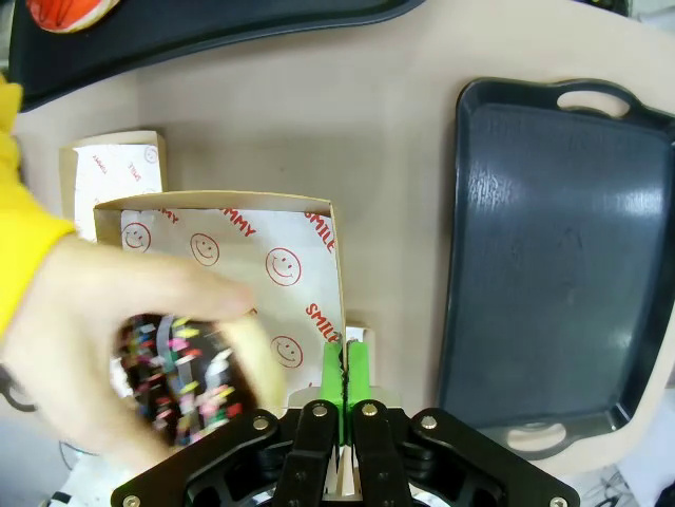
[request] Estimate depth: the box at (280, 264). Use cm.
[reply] 15.8
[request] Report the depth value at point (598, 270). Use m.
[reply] 0.335
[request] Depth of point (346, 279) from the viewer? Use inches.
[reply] 14.2
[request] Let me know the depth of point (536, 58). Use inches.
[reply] 11.2
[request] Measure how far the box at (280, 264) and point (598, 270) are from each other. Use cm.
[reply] 34.5
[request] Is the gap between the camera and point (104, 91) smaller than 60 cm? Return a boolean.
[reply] true
